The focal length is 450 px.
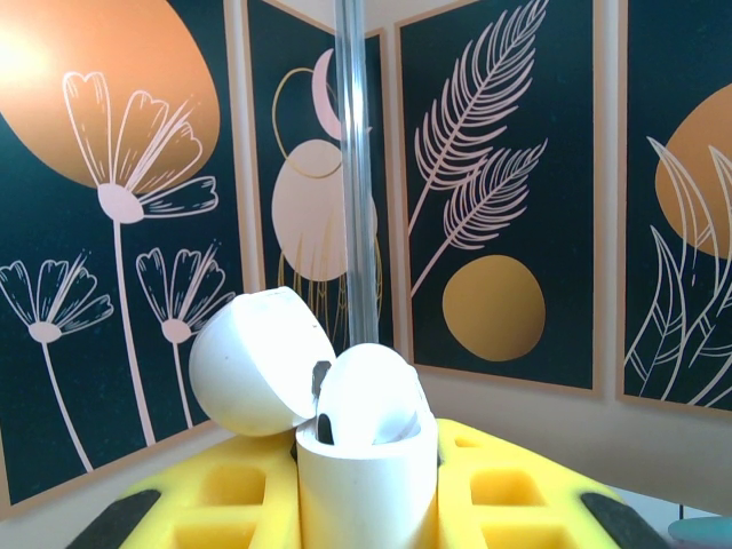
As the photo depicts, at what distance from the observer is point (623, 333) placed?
2.123ft

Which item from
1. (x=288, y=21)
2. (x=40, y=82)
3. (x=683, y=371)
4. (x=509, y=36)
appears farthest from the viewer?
(x=288, y=21)

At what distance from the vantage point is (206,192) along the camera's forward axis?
0.62 metres

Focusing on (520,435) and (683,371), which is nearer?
(683,371)

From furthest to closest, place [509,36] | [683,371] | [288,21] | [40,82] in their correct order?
[288,21] > [509,36] > [683,371] > [40,82]

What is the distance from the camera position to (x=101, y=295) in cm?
50.7

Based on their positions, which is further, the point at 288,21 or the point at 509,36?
the point at 288,21

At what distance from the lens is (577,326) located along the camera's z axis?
683mm

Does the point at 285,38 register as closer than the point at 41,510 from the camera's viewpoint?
No

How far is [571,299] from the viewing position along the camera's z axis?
2.242ft

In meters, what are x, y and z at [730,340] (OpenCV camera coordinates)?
(0.472, 0.081, 0.577)

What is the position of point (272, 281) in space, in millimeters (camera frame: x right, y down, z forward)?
(-145, 8, 720)

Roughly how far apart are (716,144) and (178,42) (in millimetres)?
693

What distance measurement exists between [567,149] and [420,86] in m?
0.28

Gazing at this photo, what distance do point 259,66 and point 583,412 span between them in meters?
0.72

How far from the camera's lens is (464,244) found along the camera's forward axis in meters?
0.77

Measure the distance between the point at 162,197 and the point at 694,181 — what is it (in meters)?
0.68

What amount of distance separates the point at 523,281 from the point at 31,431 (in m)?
0.67

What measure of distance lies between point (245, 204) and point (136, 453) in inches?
14.19

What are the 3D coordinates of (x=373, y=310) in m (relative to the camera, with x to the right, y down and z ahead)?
(0.019, 0.065, 0.884)

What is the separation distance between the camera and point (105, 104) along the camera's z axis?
0.51 m

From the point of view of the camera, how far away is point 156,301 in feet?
1.84

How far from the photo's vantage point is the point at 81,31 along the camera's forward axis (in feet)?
1.59
